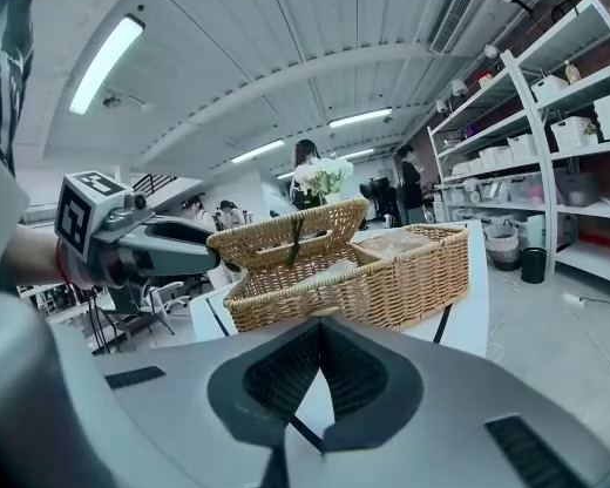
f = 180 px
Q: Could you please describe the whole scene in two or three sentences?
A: A woven basket with a raised lid sits on a white surface in a large indoor workspace, with a gripper in the foreground and another gripper-like device bearing black-and-white markers at the left. Several people are in the background, and metal shelves filled with containers line the right side. Long lights hang from a white ceiling overhead.
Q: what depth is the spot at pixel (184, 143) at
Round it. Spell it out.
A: Nine feet
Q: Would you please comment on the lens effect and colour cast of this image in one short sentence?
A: The image has strong wide-angle distortion and a cool, slightly bluish-green cast.
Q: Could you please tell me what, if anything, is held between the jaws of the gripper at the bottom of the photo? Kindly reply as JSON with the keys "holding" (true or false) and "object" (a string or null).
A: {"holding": false, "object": null}
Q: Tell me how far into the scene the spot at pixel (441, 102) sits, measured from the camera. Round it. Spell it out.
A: Six feet
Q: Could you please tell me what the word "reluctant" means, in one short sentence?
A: "Reluctant" means unwilling or hesitant to do something.
